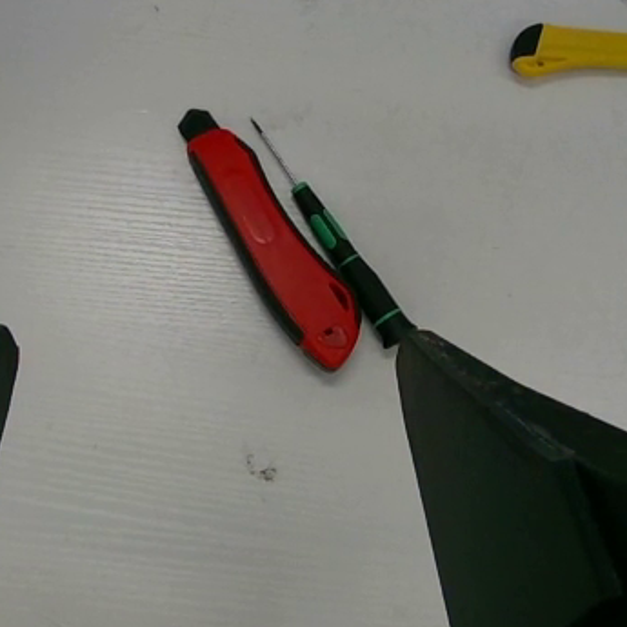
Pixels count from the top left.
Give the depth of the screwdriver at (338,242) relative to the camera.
About 356 mm
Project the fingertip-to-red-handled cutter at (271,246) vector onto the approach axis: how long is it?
About 145 mm
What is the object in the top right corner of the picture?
It is a yellow utility knife with a black end, partly cut off by the edge of the picture.
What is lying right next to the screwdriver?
A red and black utility knife is lying right next to the screwdriver.
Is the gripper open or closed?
The gripper is open, with its two fingers spread apart.
